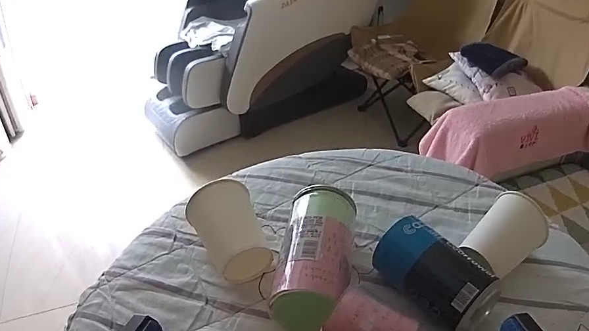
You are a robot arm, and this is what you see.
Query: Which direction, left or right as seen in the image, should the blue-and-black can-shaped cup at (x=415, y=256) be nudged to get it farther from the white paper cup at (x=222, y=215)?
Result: Right.
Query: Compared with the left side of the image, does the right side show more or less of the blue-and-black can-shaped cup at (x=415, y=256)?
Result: More.
